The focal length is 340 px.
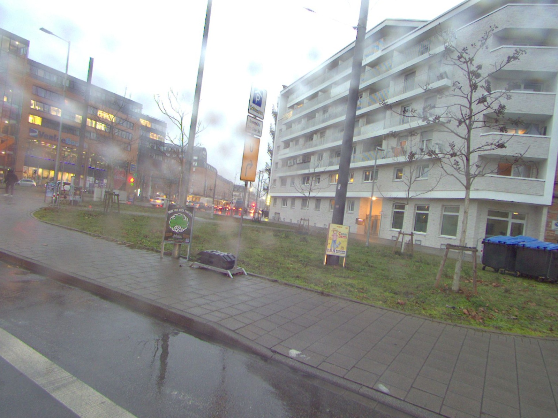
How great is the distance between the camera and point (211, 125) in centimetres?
688

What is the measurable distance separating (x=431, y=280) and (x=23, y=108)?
93497 millimetres

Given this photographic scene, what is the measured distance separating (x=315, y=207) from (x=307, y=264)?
35.8 metres

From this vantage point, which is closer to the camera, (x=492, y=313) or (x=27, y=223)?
(x=492, y=313)

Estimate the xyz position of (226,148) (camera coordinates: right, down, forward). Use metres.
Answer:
(-1.06, -1.16, 6.94)

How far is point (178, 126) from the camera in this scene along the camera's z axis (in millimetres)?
12639

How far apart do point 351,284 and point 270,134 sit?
3.65 meters

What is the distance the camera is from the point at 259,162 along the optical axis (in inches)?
284

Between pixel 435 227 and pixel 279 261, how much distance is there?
2150 centimetres

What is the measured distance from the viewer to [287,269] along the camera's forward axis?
8.74 m

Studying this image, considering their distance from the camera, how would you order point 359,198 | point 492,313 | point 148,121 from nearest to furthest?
1. point 492,313
2. point 148,121
3. point 359,198

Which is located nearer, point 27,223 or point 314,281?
point 314,281

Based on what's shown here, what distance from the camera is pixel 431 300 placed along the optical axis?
7.06 meters

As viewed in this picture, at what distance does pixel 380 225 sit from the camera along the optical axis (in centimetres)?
3298

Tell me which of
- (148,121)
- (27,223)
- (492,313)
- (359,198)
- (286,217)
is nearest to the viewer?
(492,313)

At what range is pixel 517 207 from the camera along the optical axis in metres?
23.9

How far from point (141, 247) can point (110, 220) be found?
302 inches

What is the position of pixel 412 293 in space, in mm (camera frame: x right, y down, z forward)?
(2909, 1773, 7426)

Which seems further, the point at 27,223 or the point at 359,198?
the point at 359,198

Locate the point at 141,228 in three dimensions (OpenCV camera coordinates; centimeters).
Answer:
(-539, 74, 1346)

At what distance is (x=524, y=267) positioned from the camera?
12974 millimetres

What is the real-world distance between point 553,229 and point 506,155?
1962 cm

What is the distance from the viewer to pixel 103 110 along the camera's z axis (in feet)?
55.9
